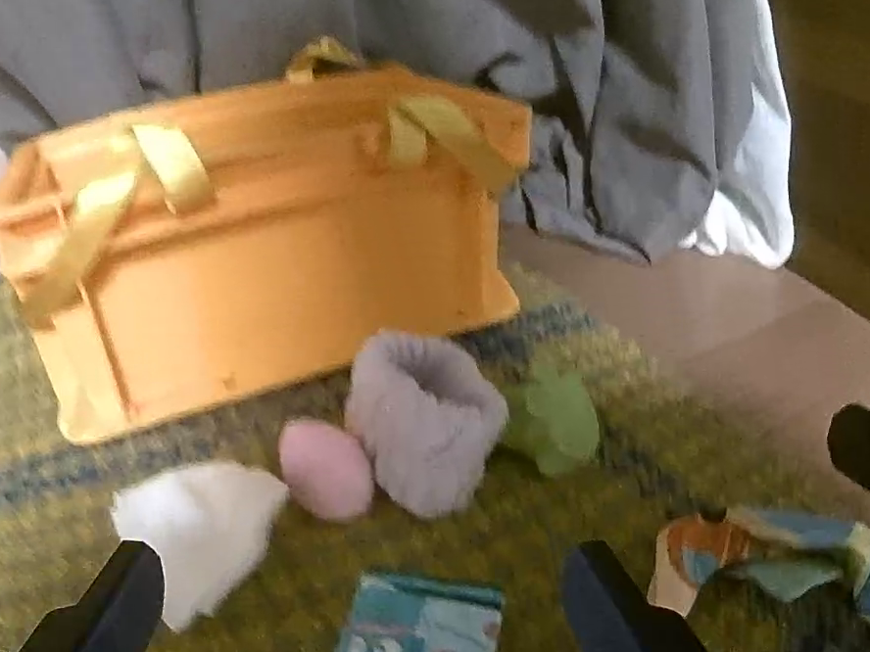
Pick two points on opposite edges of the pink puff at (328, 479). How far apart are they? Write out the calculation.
Real size: about 4.6 cm
Endpoints: (314, 419), (338, 522)
Size in the image = sqrt((338 - 314)^2 + (522 - 419)^2) = 106 px
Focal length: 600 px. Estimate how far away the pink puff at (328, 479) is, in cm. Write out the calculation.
Depth = focal length * real size / size in the image = 600 * 4.6 / 106 = 26.0 cm
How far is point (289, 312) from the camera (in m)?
0.322
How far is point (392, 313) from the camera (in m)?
0.351
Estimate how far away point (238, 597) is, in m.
0.232
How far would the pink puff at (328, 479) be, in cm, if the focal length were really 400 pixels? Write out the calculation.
Depth = focal length * real size / size in the image = 400 * 4.6 / 106 = 17.4 cm
